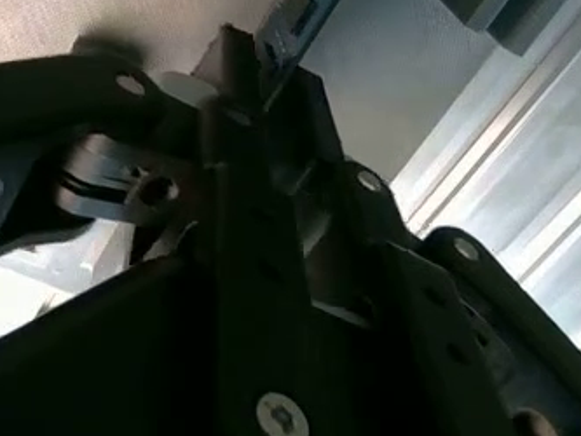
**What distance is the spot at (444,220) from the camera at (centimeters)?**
Its depth is about 20.5 centimeters.

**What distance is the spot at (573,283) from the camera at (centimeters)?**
Its depth is about 22.6 centimeters.

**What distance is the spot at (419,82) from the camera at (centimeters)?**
Its depth is about 17.3 centimeters.

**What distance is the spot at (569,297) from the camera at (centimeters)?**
Its depth is about 23.0 centimeters.

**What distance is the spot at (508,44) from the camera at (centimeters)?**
Its depth is about 14.3 centimeters.

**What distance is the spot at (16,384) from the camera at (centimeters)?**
Its depth is about 6.5 centimeters.

